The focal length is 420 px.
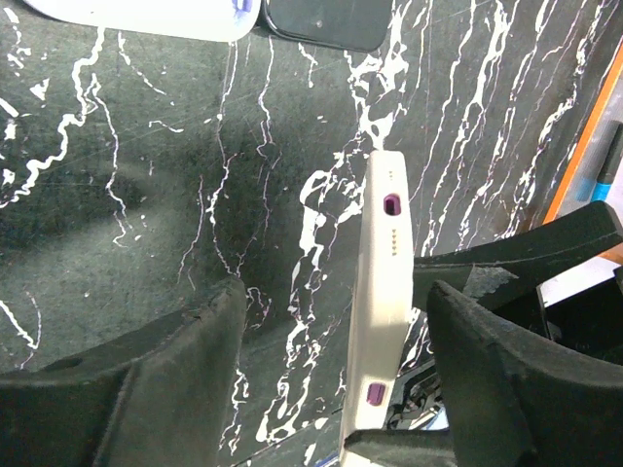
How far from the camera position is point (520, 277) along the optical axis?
0.197m

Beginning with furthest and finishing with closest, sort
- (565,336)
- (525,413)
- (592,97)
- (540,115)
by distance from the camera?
1. (592,97)
2. (540,115)
3. (565,336)
4. (525,413)

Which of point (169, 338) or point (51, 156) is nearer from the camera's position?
point (169, 338)

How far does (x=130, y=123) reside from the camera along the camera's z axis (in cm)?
15.4

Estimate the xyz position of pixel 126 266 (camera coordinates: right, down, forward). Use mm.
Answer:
(-75, 13, 177)

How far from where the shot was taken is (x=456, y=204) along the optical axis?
0.336m

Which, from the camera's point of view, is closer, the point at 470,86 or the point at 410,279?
the point at 410,279

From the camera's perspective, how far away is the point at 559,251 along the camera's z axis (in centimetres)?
18.3

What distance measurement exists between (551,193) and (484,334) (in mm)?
425

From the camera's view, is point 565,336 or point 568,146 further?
point 568,146

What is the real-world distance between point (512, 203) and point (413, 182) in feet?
0.618

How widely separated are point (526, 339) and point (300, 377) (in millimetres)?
232

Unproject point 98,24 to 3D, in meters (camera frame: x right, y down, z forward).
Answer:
(-0.065, -0.064, 0.133)

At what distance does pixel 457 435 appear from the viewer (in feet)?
0.347

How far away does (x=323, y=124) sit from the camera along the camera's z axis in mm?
210

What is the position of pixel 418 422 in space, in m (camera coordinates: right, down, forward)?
(0.121, 0.214, 0.463)

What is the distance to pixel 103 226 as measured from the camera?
0.538 ft

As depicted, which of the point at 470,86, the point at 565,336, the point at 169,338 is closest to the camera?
the point at 169,338

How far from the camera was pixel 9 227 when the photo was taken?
0.144 m

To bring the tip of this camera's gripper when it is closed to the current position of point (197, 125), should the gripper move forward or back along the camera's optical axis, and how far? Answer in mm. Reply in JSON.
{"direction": "forward", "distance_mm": 21}

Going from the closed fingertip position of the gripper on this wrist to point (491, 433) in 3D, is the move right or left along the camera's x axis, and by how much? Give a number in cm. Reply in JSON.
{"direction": "right", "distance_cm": 2.8}

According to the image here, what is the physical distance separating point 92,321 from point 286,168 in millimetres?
108

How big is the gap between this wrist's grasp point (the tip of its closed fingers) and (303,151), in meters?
0.086

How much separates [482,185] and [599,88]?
190 mm

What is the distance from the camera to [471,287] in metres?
0.205

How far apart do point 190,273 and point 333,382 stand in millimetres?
185

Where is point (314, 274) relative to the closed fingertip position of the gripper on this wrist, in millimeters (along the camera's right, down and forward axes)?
(-6, 6, 109)
